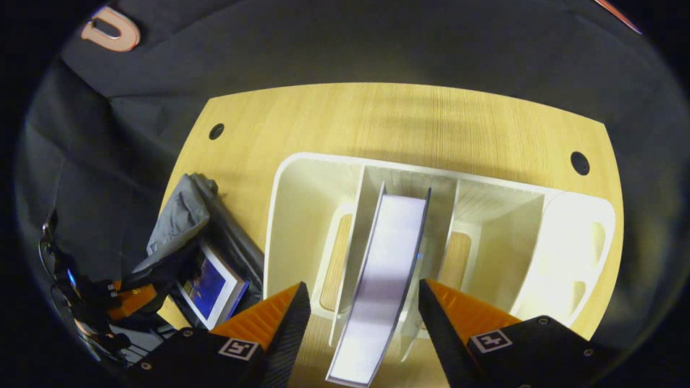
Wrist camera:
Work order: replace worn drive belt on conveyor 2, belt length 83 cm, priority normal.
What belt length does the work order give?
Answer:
83 cm
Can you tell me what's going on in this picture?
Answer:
A gripper with orange and black fingers is reaching over a wooden table that holds a cream divided organizer, with grey and black fabric and a blue-covered item off to the left.
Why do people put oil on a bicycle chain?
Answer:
Oil reduces friction and helps keep the chain from wearing out and rusting.
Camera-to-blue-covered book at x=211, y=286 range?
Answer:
It's about 0.327 m away.
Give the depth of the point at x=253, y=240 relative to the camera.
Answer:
0.410 m or so.
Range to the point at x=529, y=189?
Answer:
0.156 m, roughly.
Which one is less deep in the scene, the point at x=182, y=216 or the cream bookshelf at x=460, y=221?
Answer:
Looks like the cream bookshelf.
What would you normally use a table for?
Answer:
A table gives you a flat, raised surface for working, eating or putting things on.
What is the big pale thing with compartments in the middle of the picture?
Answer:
It is a cream-coloured organizer with upright dividers.
